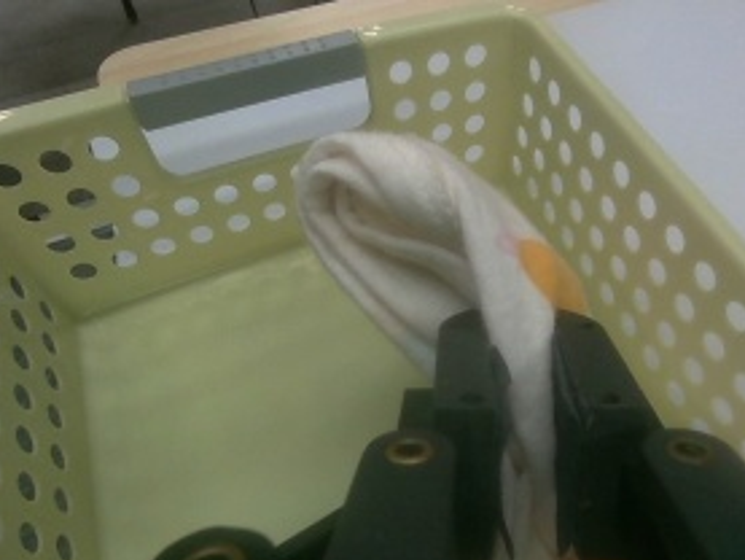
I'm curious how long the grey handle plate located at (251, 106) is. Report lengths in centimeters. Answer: 7.7 cm
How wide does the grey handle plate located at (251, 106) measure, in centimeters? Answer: 3.3 cm
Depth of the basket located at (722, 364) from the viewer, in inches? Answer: 6.8 in
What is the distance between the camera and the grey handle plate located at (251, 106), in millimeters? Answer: 205 mm
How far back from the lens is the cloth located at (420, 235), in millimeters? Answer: 118 mm
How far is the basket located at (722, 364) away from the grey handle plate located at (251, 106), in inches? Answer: 7.0 in
